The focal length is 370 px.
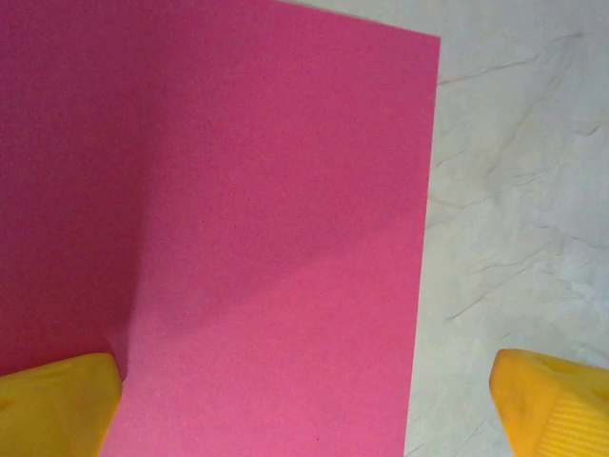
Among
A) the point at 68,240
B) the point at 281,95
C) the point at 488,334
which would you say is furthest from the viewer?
the point at 488,334

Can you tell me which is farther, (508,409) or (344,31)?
(344,31)

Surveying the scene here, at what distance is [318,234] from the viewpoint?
0.381 ft

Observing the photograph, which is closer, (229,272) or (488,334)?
(229,272)

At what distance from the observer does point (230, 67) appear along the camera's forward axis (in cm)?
9.3

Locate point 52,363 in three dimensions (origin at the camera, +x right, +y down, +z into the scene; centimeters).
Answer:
(-5.7, 3.1, 8.5)

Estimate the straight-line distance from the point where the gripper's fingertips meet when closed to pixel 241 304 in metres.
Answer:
0.026

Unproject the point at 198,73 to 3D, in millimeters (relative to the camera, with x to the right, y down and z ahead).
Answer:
(-24, -38, 90)

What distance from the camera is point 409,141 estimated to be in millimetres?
130

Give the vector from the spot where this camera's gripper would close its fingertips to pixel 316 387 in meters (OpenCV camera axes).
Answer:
(0.005, 0.020, 0.037)

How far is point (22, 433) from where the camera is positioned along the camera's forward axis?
0.063 m

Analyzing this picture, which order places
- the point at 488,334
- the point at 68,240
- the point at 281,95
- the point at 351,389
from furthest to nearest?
the point at 488,334 → the point at 351,389 → the point at 281,95 → the point at 68,240

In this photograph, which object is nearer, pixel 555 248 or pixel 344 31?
pixel 344 31

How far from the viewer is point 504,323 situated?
19.2 centimetres

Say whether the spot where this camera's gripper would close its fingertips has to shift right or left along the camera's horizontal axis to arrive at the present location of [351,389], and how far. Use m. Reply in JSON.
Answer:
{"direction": "right", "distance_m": 0.019}

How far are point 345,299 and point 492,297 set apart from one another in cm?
9.4

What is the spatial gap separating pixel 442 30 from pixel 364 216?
0.229 feet

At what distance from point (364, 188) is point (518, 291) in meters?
0.124

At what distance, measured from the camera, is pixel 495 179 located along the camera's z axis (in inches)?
6.34

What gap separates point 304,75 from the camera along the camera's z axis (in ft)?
0.342

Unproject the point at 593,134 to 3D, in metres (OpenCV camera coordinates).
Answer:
(0.159, -0.051, 0.200)

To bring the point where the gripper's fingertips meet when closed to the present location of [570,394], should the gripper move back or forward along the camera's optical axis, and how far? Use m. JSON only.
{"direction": "back", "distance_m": 0.026}

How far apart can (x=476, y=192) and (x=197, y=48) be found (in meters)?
0.123

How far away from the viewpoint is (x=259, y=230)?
0.345 ft

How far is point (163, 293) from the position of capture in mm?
95

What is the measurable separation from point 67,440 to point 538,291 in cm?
22.0
